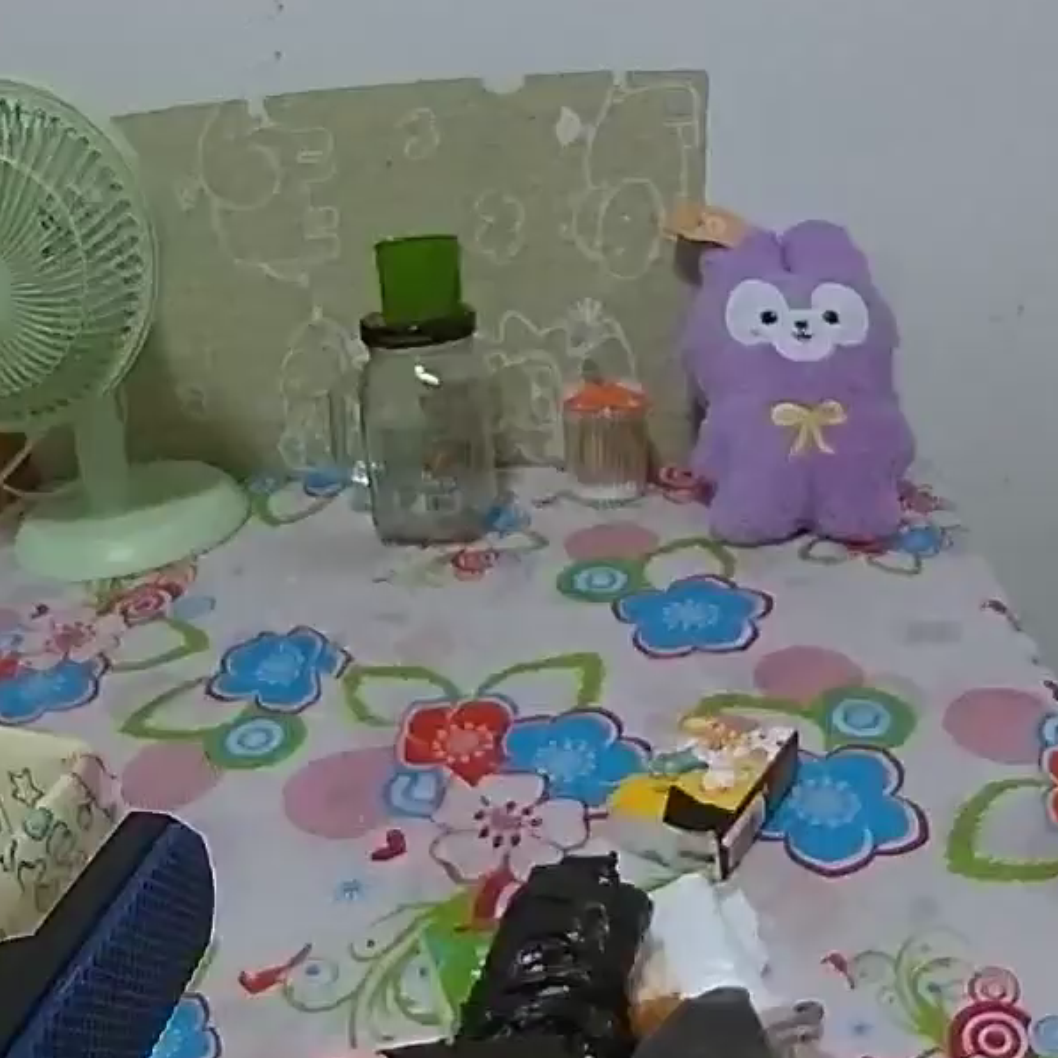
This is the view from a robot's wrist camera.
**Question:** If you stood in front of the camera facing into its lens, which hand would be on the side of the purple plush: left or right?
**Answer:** left

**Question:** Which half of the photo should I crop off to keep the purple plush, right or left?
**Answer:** left

